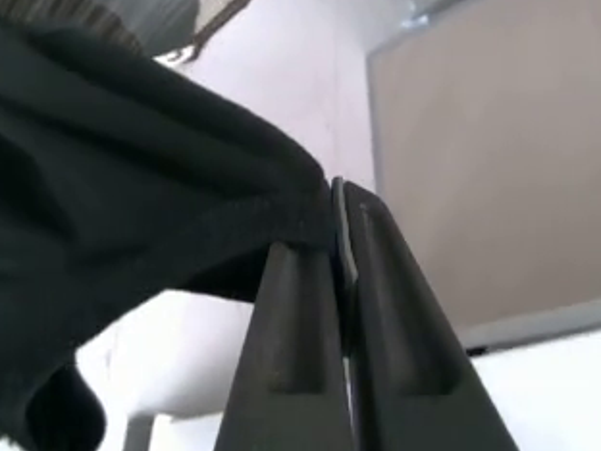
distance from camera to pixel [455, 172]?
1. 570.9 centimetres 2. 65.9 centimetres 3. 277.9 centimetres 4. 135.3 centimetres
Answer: 4
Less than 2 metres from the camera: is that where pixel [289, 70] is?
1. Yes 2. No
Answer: 1
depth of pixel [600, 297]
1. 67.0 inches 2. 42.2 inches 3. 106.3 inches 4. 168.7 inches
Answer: 2
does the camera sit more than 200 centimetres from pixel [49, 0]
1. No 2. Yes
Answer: 1
